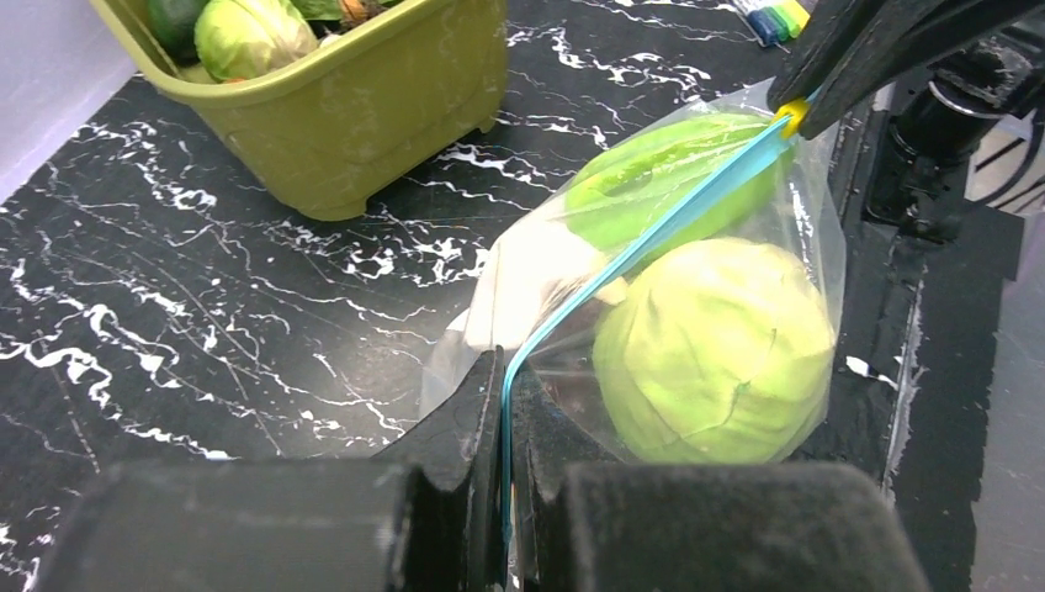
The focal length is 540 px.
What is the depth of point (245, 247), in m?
0.46
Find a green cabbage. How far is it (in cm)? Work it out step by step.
Pixel: (712, 357)
Endpoints: (594, 348), (832, 352)
Apparent span = sqrt((832 - 594)^2 + (352 - 348)^2) = 238 px
Physical span ≈ 7.8 cm
Depth = focal length * physical span / apparent span = 540 * 7.8 / 238 = 17.7 cm
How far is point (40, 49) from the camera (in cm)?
50.3
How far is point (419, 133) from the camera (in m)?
0.43
